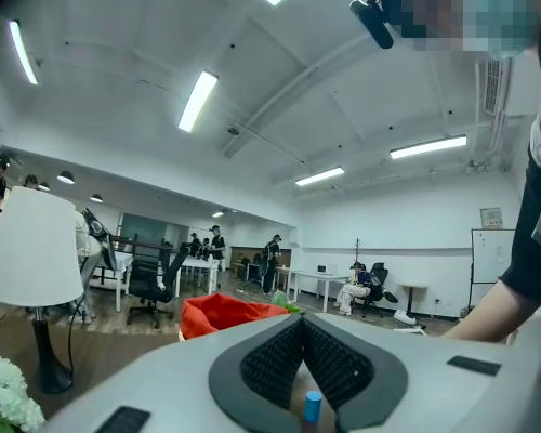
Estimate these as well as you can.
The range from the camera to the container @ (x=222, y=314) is 301mm.
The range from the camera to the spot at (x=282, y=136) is 3283mm.
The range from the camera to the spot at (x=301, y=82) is 2109mm.
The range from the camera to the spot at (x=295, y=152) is 3657mm.
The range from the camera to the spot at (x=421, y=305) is 2108mm.
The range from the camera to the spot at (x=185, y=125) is 2308mm.
